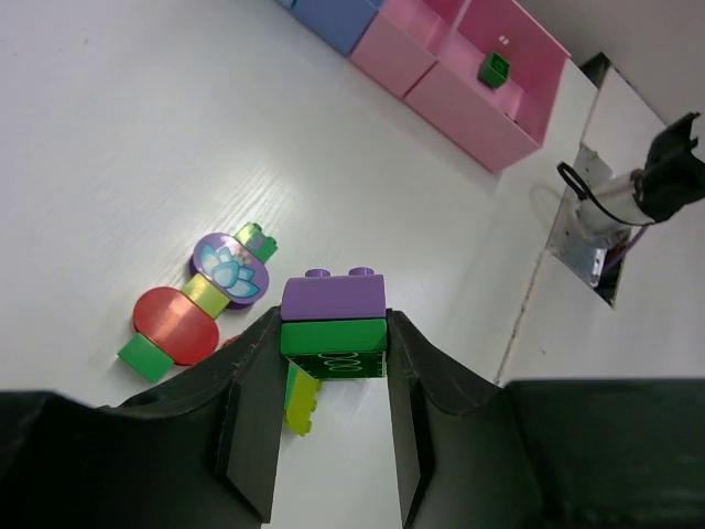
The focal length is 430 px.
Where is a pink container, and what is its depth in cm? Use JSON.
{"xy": [500, 123], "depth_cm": 45.9}
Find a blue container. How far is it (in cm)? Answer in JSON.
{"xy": [338, 21], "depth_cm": 43.4}
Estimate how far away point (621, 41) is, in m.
0.67
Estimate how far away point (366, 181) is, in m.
0.44
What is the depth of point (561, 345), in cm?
50.0
